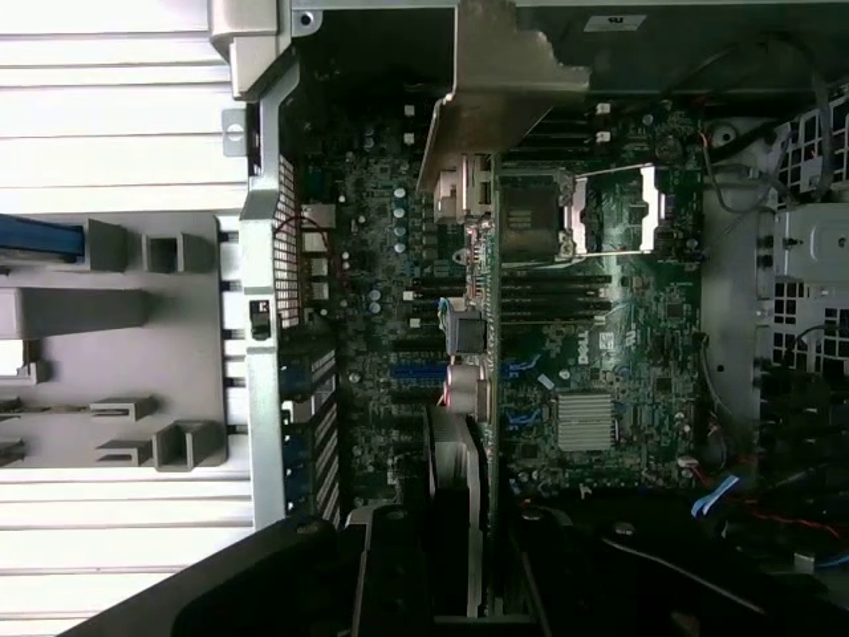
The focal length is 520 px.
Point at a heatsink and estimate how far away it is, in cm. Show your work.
Position in the image: (584, 420)
Edges: (584, 393), (584, 451)
Apparent size = 451 - 393 = 58 px
Real size ≈ 4.6 cm
Depth = focal length × real size / apparent size = 520 × 4.6 / 58 = 41.2 cm
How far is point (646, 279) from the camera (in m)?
0.405
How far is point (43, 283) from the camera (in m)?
0.421
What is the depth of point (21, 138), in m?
0.420
